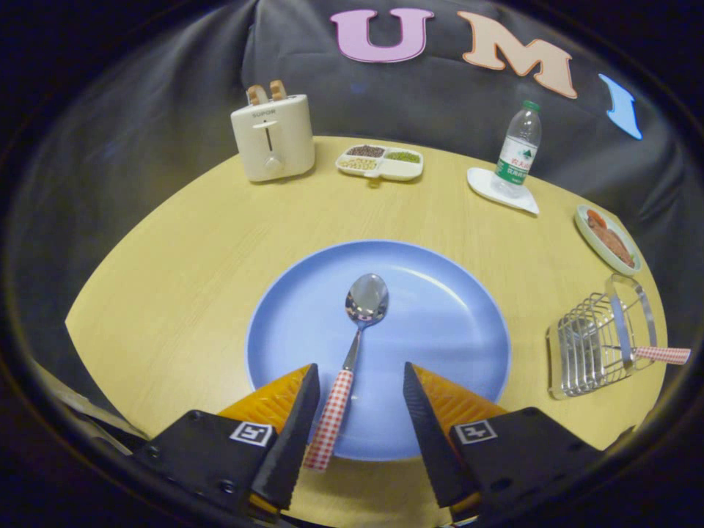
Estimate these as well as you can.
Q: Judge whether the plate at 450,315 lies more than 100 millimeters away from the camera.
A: Yes.
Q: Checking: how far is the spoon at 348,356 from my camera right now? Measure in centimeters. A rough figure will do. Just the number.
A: 17
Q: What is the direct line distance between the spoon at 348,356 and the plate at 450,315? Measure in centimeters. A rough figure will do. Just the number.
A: 10
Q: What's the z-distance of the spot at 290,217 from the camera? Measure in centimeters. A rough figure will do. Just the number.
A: 32
